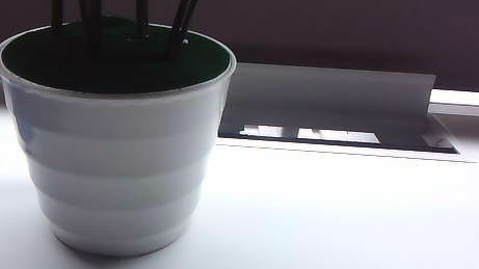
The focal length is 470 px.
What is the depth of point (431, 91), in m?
0.57
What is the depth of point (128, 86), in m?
0.29
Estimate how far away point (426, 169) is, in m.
0.47
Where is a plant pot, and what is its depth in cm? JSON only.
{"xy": [116, 160], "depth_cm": 28.3}
